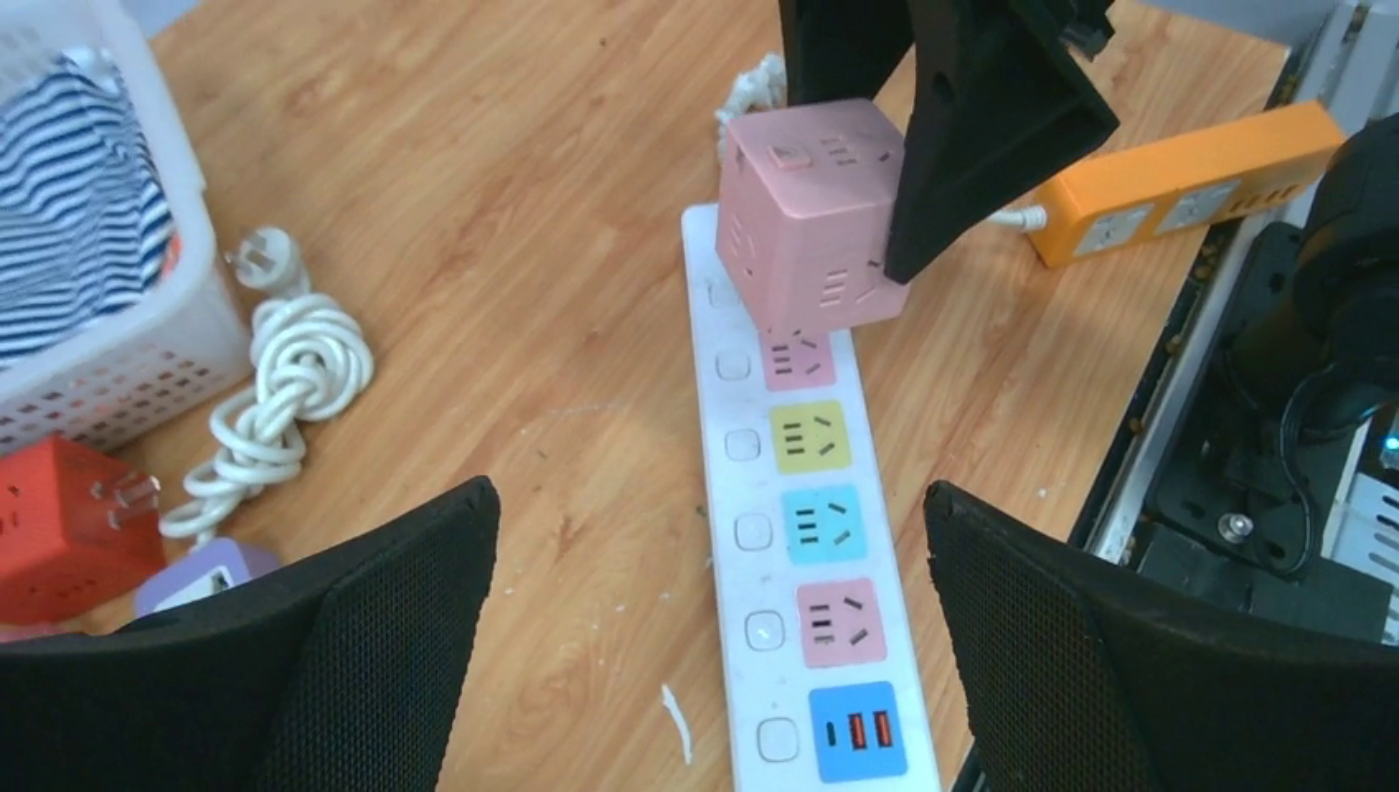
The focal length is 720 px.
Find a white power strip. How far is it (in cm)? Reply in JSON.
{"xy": [829, 713], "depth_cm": 27.9}
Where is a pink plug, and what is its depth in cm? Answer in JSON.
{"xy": [814, 155], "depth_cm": 23.5}
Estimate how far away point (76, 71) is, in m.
0.396
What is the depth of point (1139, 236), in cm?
39.0
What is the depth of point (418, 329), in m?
0.403
